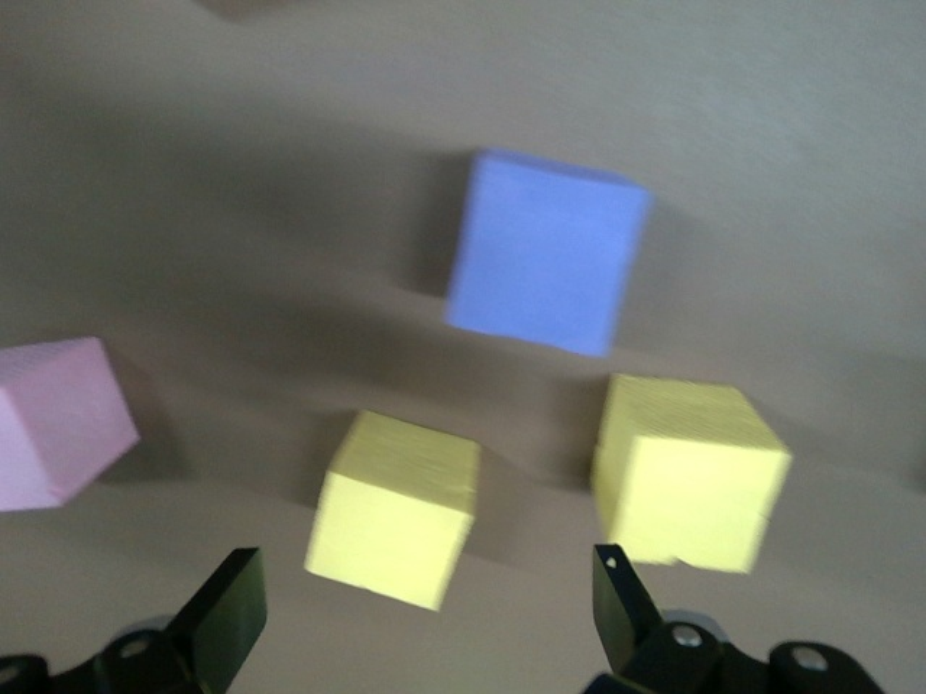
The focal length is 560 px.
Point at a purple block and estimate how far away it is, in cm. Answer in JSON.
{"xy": [65, 420], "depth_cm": 26.7}
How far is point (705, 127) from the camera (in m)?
0.226
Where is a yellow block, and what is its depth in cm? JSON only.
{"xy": [397, 506], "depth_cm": 24.5}
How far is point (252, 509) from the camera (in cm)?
32.1
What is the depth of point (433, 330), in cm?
27.0
